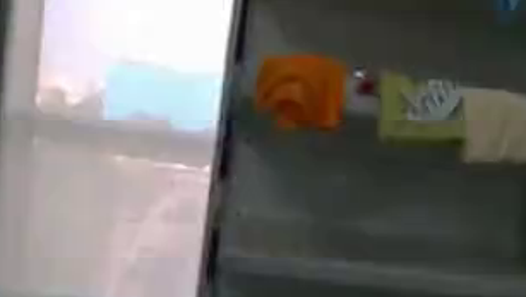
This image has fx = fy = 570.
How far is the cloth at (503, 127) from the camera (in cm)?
123.9
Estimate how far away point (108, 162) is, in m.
1.72
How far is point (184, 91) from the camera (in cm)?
171.5
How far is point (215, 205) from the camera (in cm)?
106.8
